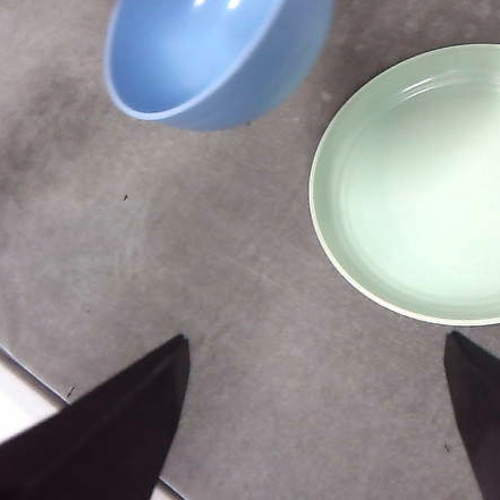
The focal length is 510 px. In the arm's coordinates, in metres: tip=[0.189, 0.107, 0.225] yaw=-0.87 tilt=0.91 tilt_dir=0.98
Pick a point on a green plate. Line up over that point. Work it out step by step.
Green plate: pixel (474, 178)
Spot straight below the gripper: (432, 438)
Offset right in the image ≈ 0.046 m
Offset up in the image ≈ 0.160 m
Image right, in the arm's axes = (cos(yaw), sin(yaw)) = (cos(-0.87), sin(-0.87)) = (0.645, -0.764)
Image up, in the arm's axes = (-sin(yaw), cos(yaw)) = (0.764, 0.645)
Move = offset right · image right + offset up · image up = 0.046 · (0.645, -0.764) + 0.160 · (0.764, 0.645) = (0.152, 0.068) m
New position = tip + move = (0.189, 0.107) + (0.152, 0.068) = (0.341, 0.175) m
Distance to move = √(0.152² + 0.068²) = 0.167 m
Already lined up (within 0.02 m)? 0.167 ≥ 0.02, so no
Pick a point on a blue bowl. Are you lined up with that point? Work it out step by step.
Blue bowl: pixel (214, 36)
Spot straight below the gripper: (432, 438)
Offset right in the image ≈ -0.086 m
Offset up in the image ≈ 0.208 m
Image right, in the arm's axes = (cos(yaw), sin(yaw)) = (cos(-0.87), sin(-0.87)) = (0.645, -0.764)
Image up, in the arm's axes = (-sin(yaw), cos(yaw)) = (0.764, 0.645)
Move = offset right · image right + offset up · image up = -0.086 · (0.645, -0.764) + 0.208 · (0.764, 0.645) = (0.103, 0.200) m
New position = tip + move = (0.189, 0.107) + (0.103, 0.200) = (0.292, 0.307) m
Distance to move = √(0.103² + 0.200²) = 0.225 m
Lined up (within 0.02 m)? 0.225 ≥ 0.02, so no
